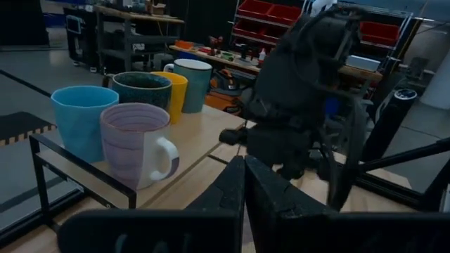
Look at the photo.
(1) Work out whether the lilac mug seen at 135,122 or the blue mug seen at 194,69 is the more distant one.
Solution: the blue mug
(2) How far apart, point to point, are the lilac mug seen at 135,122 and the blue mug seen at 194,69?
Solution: about 0.237 m
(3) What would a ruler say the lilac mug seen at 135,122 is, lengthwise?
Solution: about 0.119 m
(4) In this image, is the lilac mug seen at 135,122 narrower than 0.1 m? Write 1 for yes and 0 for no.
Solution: 1
